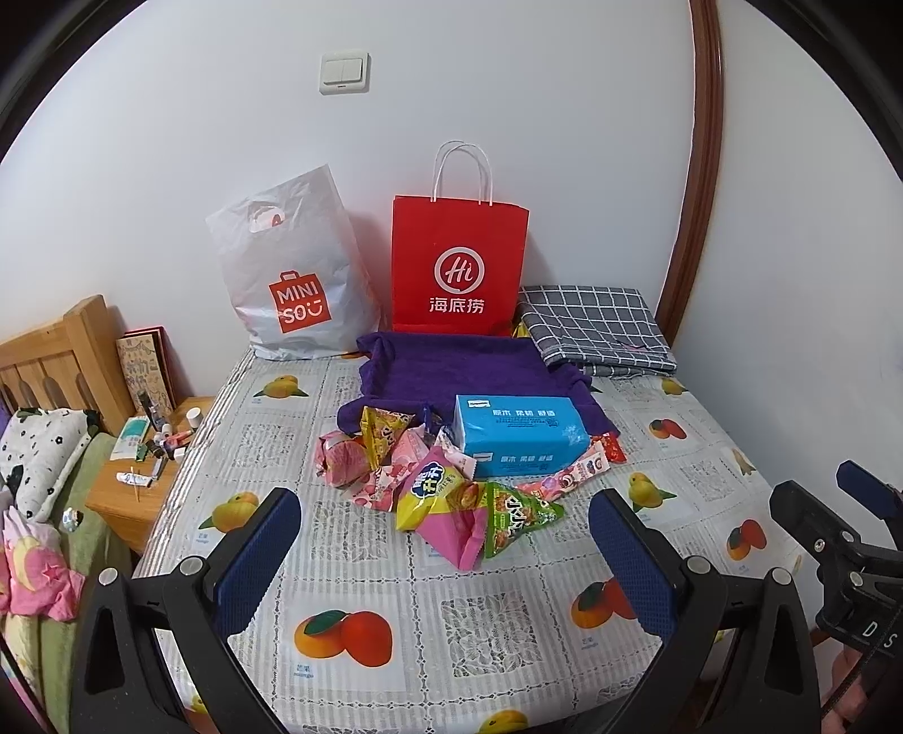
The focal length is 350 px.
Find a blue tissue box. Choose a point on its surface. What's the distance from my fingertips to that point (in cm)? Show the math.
Where the fingertips would meet: pixel (445, 483), depth ≈ 13.1 cm
Blue tissue box: pixel (512, 437), depth ≈ 37.8 cm
Forward = object depth - fingertip depth = 37.8 - 13.1 = 24.7 cm
Right of the fingertips ≈ 7.3 cm
Down from the fingertips ≈ 1.5 cm
Distance = √(forward² + right² + down²) = √(24.7² + 7.3² + 1.5²) = 25.8 cm
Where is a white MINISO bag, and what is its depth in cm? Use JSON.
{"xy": [299, 289], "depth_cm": 50.9}
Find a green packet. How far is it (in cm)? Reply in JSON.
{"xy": [515, 513], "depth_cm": 31.0}
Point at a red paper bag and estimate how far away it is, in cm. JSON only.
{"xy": [456, 250], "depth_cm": 54.1}
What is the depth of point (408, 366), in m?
0.582
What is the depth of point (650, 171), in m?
0.568
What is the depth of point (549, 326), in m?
0.627
